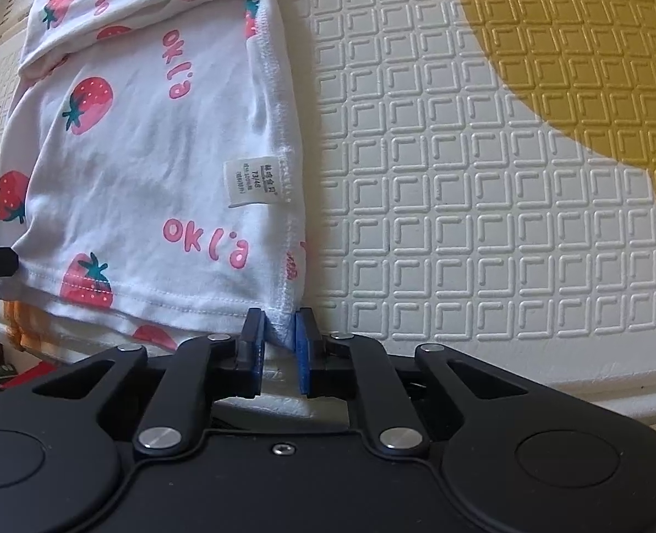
What is the distance between the camera and the surface at (581, 378) in cm? Answer: About 14.4 centimeters.
Give me the range from the camera to the mat seen at (479, 147). Measure in cm. Answer: About 15.8 centimeters.
How do the surface at (150, 127) and the white care label seen at (256, 180) compare, which is closer to the camera? Answer: The white care label seen at (256, 180).
